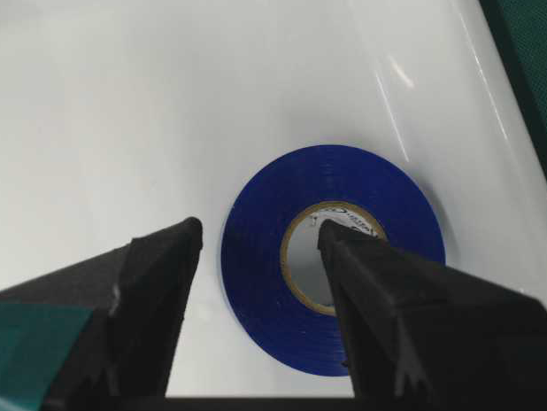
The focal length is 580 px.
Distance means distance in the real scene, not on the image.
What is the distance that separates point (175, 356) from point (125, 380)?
0.266ft

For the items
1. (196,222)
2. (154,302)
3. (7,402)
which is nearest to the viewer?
(7,402)

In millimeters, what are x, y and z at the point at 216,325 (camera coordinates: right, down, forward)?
(-19, 41, 196)

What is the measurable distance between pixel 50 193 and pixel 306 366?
103mm

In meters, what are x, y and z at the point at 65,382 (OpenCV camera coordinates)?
(-0.028, 0.024, 0.077)

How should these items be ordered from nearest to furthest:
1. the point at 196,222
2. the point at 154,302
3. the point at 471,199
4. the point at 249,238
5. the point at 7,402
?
1. the point at 7,402
2. the point at 154,302
3. the point at 196,222
4. the point at 249,238
5. the point at 471,199

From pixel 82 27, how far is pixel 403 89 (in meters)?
0.118

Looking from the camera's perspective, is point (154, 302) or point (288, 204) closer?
point (154, 302)

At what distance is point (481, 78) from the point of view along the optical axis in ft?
0.691

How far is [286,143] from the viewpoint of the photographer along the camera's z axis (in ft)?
0.681

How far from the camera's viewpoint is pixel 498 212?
205mm

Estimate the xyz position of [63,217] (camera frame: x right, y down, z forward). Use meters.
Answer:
(-0.071, 0.004, 0.195)

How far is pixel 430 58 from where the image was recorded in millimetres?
212

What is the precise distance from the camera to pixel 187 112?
20.5 cm

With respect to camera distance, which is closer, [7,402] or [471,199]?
[7,402]

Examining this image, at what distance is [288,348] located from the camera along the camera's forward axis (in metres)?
0.180

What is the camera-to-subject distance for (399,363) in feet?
0.308

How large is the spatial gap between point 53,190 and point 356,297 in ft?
0.404

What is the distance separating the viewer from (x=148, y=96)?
0.204 m

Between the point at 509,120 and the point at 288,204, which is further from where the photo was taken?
the point at 509,120

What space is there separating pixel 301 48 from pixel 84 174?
0.090 meters

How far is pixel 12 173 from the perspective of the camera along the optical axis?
0.641ft

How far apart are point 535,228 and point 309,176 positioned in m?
0.085
